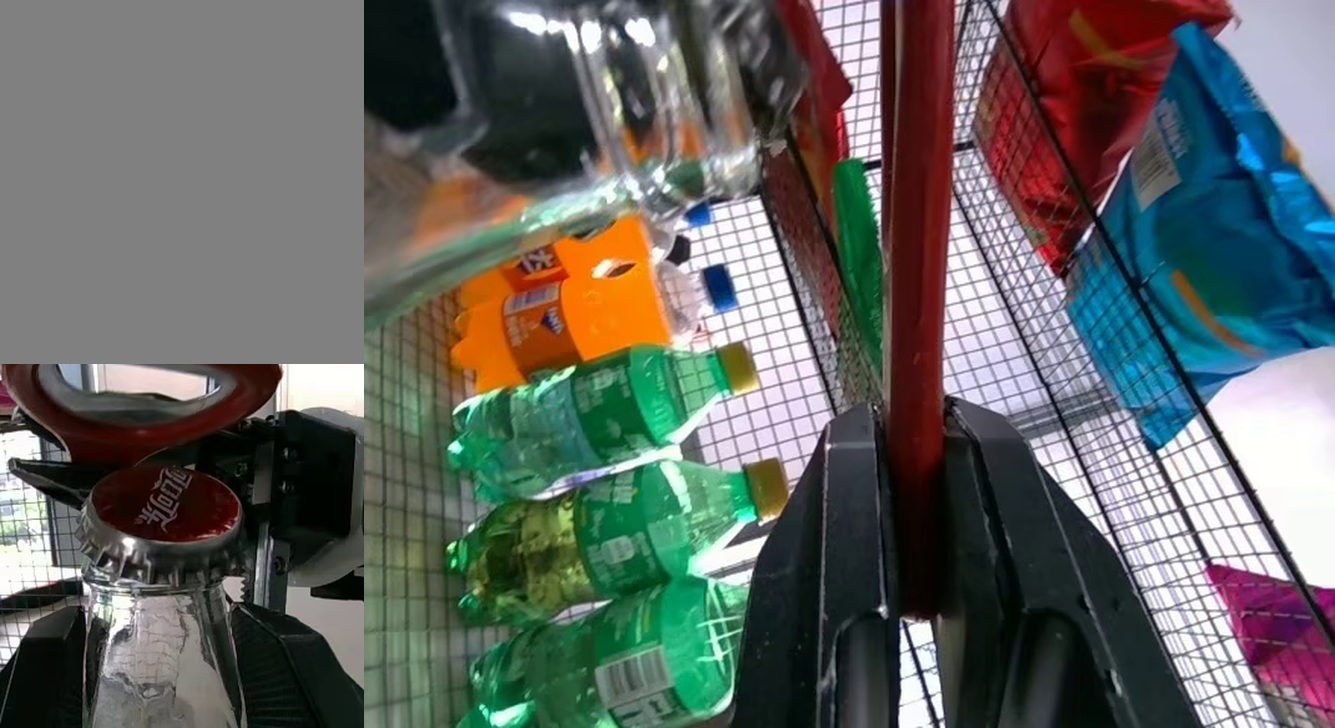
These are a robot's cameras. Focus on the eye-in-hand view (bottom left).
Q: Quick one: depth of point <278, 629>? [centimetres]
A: It's 8.7 centimetres away.
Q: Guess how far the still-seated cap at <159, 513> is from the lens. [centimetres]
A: 8.8 centimetres from the camera.
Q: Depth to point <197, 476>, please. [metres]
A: It's about 0.096 metres away.
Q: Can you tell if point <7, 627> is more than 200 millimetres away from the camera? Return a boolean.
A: True
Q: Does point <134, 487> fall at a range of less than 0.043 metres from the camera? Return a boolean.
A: False
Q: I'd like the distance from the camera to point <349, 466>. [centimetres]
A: Approximately 17.1 centimetres.
